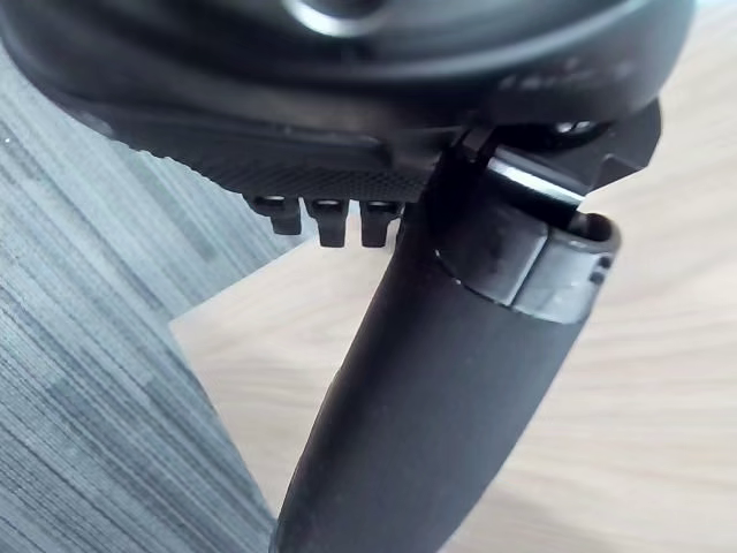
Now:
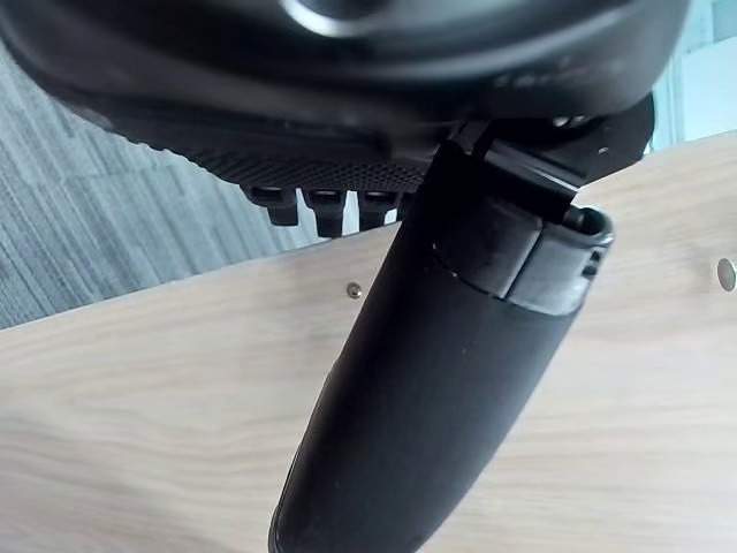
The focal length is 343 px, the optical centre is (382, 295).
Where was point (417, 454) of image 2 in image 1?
moved
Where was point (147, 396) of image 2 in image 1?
hidden
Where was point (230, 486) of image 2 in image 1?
hidden
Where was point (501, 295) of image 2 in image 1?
moved
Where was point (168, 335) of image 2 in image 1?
hidden
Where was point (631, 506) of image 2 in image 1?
out of view
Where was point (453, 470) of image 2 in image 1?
on the gripper
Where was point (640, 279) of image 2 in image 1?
out of view
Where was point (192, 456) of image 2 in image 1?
hidden
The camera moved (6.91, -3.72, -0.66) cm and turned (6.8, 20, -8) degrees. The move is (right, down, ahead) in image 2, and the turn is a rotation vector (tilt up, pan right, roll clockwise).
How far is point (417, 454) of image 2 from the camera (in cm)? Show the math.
In image 1: it moved, so can't triangulate
Depth ≈ 5.2 cm
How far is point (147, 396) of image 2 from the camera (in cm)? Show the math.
In image 1: hidden, so can't triangulate
Depth ≈ 22.9 cm
